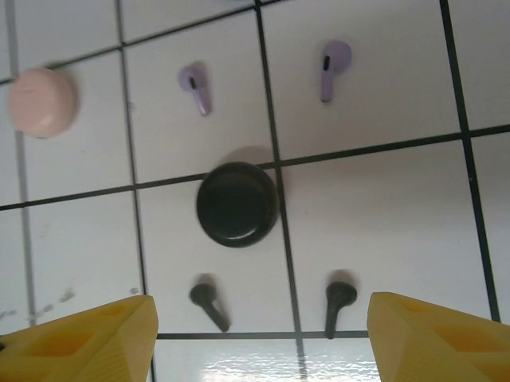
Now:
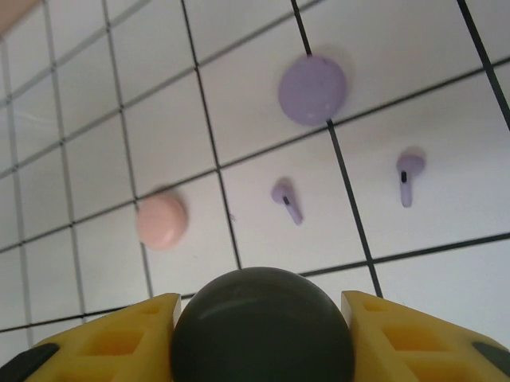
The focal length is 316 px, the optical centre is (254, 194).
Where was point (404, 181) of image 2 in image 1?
[326, 69]
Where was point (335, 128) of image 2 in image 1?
[262, 9]
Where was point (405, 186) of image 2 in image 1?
[326, 75]
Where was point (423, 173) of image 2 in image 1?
[349, 69]
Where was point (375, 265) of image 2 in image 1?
[283, 168]
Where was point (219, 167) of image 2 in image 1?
[123, 45]
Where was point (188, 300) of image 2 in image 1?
[67, 202]
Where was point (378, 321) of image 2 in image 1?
on the gripper
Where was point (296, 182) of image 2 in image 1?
[210, 68]
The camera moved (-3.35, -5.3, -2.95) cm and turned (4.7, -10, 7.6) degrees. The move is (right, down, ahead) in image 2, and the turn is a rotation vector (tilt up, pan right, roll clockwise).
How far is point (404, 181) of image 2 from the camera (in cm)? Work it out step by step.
In image 1: (326, 69)
Lens distortion: small
Without the rotation = (326, 69) rotated by (-4.7, 10, -7.6) degrees = (367, 80)
Disparity in y = 80 - 181 = -101 px
Pixels from centre = 80 - 194 = -114 px
Depth = (focal length * move down - pixels from centre * move ahead) / disparity = (316 * (-5.3) - (-114) * (-2.95)) / (-101) = (-1674.8 - 336.3) / (-101) = -2011.1 / (-101) = 19.9 cm
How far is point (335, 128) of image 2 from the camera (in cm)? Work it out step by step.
In image 1: (262, 9)
Lens distortion: small
Without the rotation = (262, 9) rotated by (-4.7, 10, -7.6) degrees = (294, 37)
Disparity in y = 37 - 128 = -91 px
Pixels from centre = 37 - 194 = -157 px
Depth = (focal length * move down - pixels from centre * move ahead) / disparity = (316 * (-5.3) - (-157) * (-2.95)) / (-91) = (-1674.8 - 463.15) / (-91) = -2137.95 / (-91) = 23.5 cm
